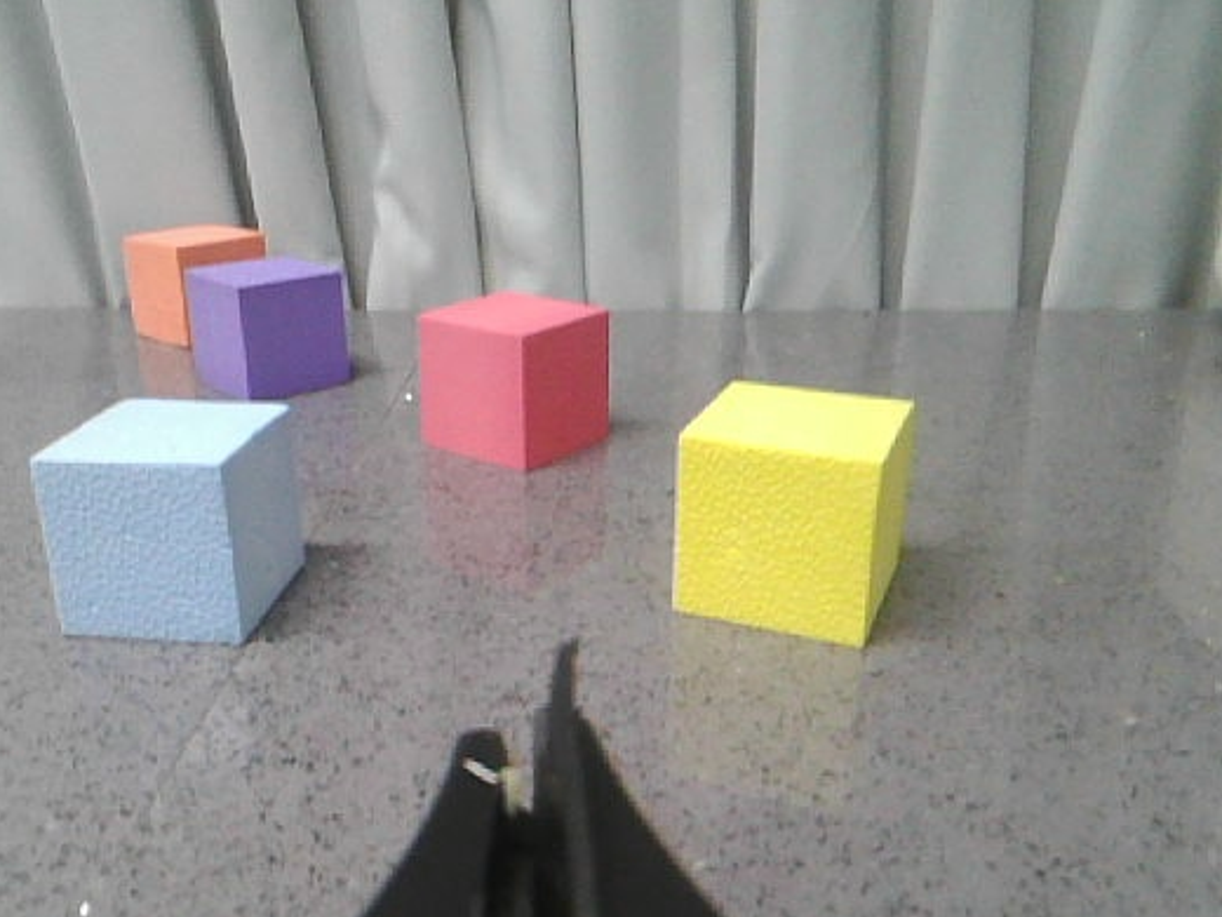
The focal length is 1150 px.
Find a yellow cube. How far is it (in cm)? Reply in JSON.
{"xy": [793, 476], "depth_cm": 33.5}
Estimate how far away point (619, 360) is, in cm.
64.9
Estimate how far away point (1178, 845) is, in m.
0.261
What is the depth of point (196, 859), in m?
0.264
